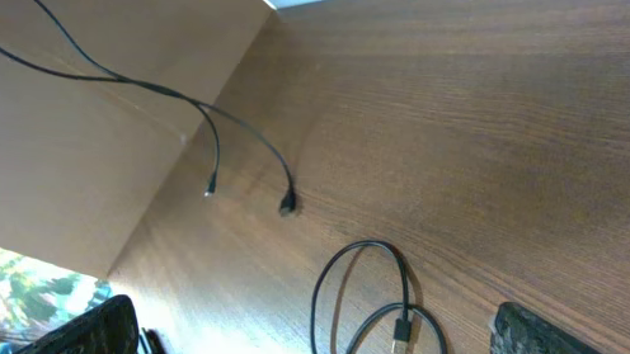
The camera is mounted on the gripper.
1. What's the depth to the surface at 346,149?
598 millimetres.
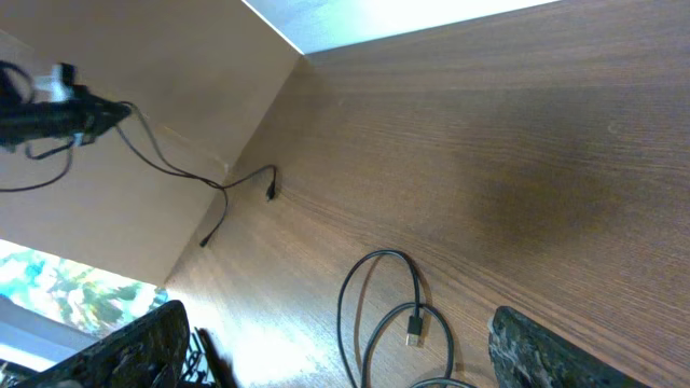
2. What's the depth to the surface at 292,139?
857 millimetres.
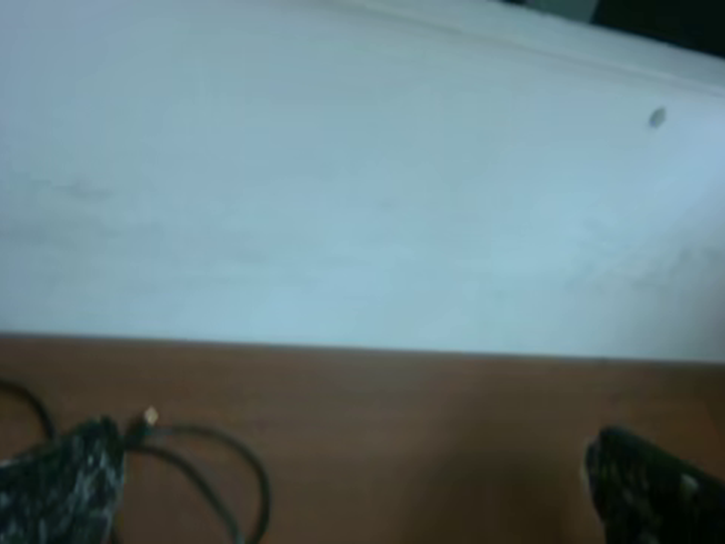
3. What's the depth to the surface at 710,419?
645 millimetres.
